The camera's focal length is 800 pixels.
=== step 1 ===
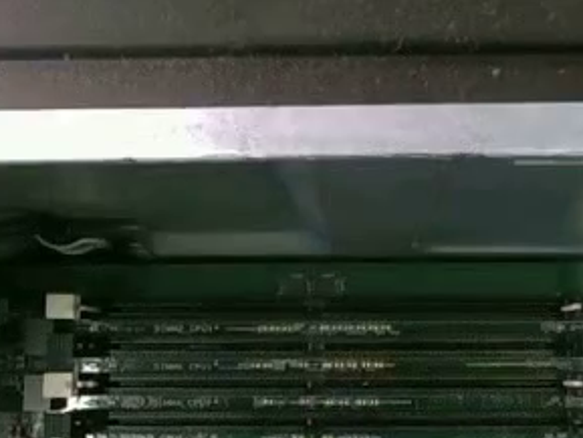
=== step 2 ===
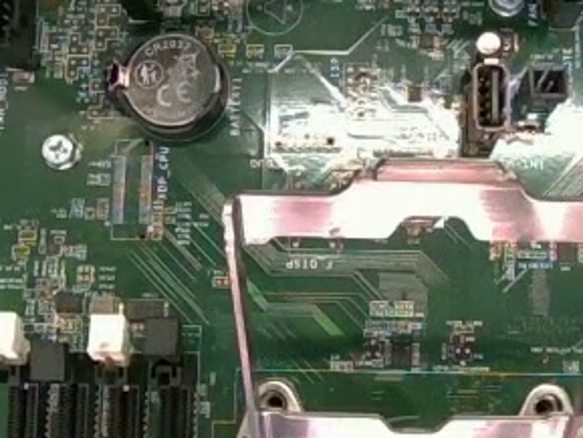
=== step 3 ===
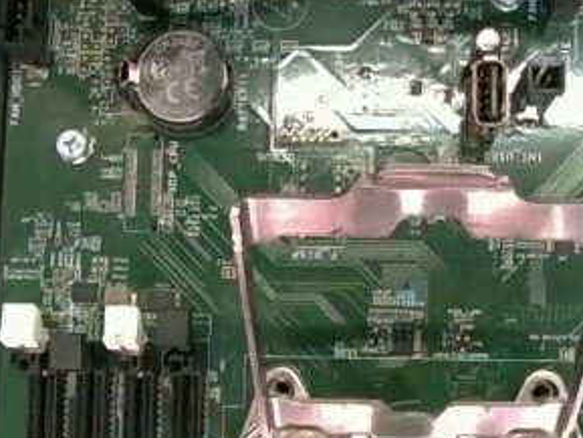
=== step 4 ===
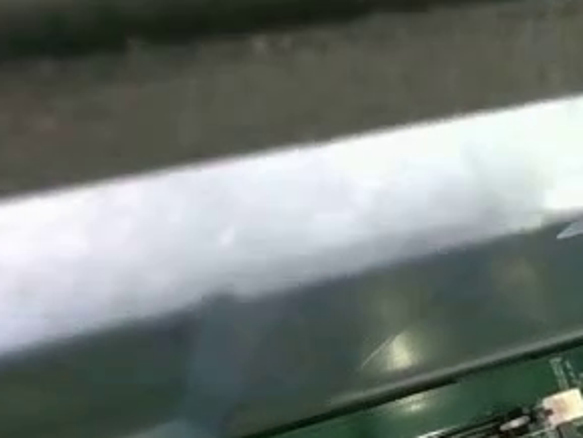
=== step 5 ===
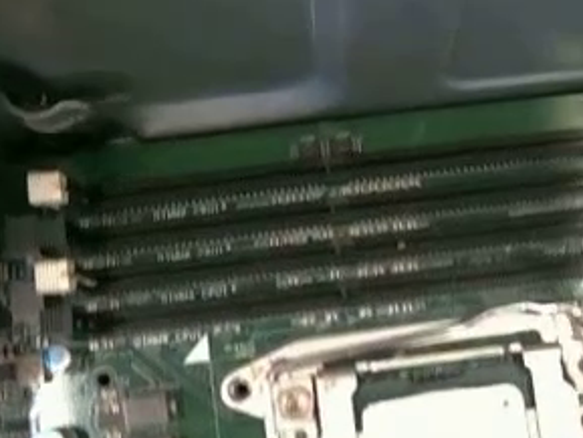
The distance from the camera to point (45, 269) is 18.0 cm.
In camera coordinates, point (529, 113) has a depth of 19.9 cm.
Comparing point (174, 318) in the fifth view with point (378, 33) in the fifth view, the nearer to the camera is point (378, 33) in the fifth view.
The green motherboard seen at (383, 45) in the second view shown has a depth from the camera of 17.5 cm.
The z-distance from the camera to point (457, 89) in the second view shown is 17.1 cm.
